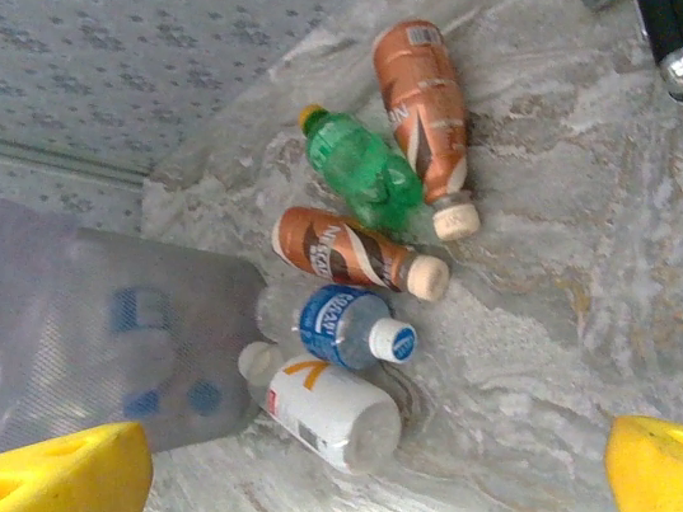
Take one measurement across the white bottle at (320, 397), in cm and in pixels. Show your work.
True span ≈ 6.4 cm
Edge pixels: (292, 434), (342, 370)
Span in pixels = √((342 - 292)² + (434 - 370)²) = 81 px
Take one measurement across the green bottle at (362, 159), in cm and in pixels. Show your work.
True span ≈ 5.7 cm
Edge pixels: (331, 187), (384, 141)
Span in pixels = √((384 - 331)² + (187 - 141)²) = 70 px
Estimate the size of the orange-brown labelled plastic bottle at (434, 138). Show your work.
True span ≈ 16.6 cm
Edge pixels: (399, 23), (465, 235)
Span in pixels = √((465 - 399)² + (235 - 23)²) = 222 px
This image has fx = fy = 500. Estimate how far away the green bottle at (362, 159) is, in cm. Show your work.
Distance from the camera = focal length · true span / span in pixels = 500 · 5.7 / 70 = 40.7 cm
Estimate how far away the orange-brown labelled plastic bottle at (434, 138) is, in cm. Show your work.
Distance from the camera = focal length · true span / span in pixels = 500 · 16.6 / 222 = 37.4 cm
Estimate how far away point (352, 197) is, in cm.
39.0
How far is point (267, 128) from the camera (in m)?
0.60
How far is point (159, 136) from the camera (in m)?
0.80
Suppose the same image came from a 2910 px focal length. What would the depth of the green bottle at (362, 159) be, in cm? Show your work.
Distance from the camera = focal length · true span / span in pixels = 2910 · 5.7 / 70 = 237.0 cm
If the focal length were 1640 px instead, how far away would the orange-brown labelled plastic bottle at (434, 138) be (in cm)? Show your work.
Distance from the camera = focal length · true span / span in pixels = 1640 · 16.6 / 222 = 122.6 cm
